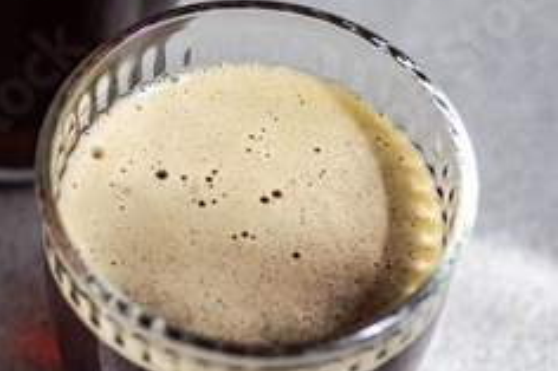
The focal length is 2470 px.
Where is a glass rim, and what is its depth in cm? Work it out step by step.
Position in the image: (225, 348)
Endpoints: (36, 187), (471, 225)
Apparent span = √((471 - 36)² + (225 - 187)²) = 437 px
True span ≈ 7.7 cm
Distance = focal length × true span / apparent span = 2470 × 7.7 / 437 = 43.5 cm
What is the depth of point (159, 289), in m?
0.457
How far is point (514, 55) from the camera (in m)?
0.582
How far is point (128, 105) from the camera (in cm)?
48.9
